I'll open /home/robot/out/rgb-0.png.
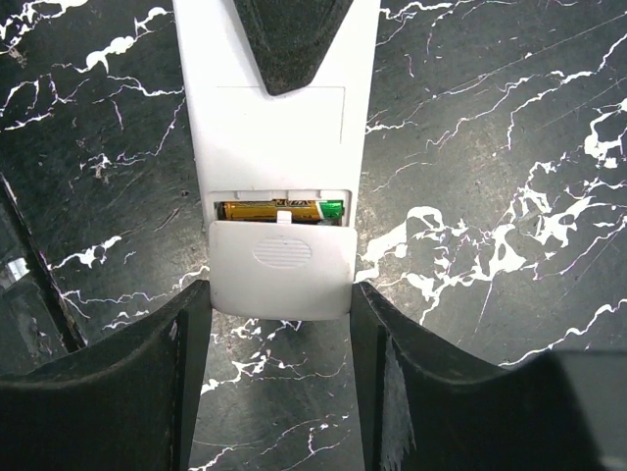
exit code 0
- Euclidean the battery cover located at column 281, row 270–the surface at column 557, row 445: 10.7 cm
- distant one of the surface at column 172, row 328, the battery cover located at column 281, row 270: the battery cover located at column 281, row 270
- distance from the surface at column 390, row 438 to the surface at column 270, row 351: 16.2 cm
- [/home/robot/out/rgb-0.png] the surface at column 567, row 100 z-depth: 24.7 cm
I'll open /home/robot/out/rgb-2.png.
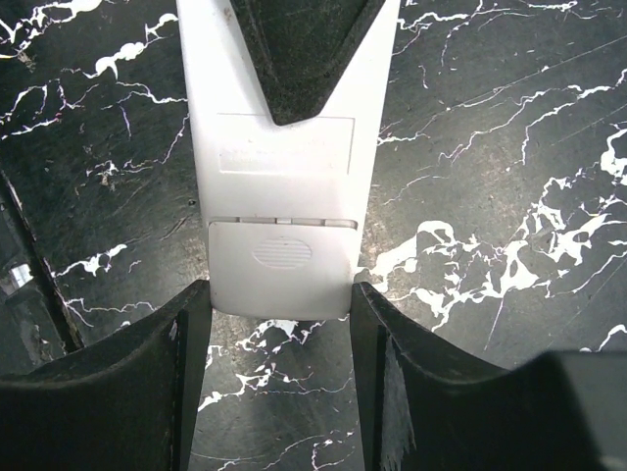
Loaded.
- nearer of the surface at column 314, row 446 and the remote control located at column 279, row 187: the remote control located at column 279, row 187
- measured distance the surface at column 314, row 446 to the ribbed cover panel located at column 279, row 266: 15.4 cm
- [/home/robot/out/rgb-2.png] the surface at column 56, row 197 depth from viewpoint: 22.8 cm
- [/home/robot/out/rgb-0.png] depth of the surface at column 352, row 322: 14.7 cm
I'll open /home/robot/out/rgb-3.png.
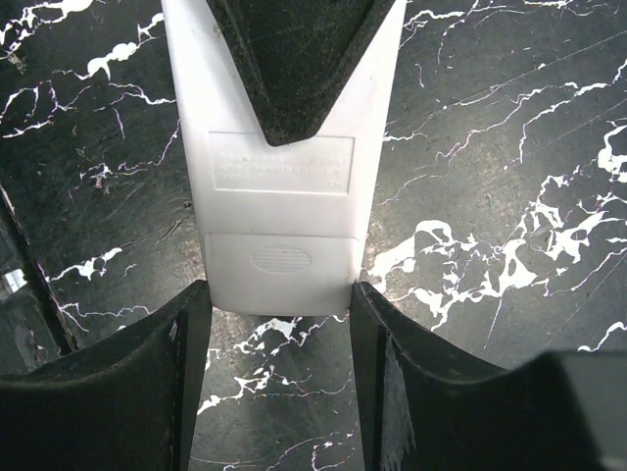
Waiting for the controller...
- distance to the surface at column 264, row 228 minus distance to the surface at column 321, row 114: 2.9 cm
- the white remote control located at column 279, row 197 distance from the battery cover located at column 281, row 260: 2.3 cm
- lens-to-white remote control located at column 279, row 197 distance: 12.1 cm
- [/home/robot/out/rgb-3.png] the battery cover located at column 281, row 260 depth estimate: 13.6 cm
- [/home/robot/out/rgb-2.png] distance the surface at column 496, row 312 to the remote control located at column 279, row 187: 17.6 cm
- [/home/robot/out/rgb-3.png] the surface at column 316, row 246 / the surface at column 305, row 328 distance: 11.5 cm
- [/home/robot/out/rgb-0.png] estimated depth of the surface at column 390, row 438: 8.9 cm
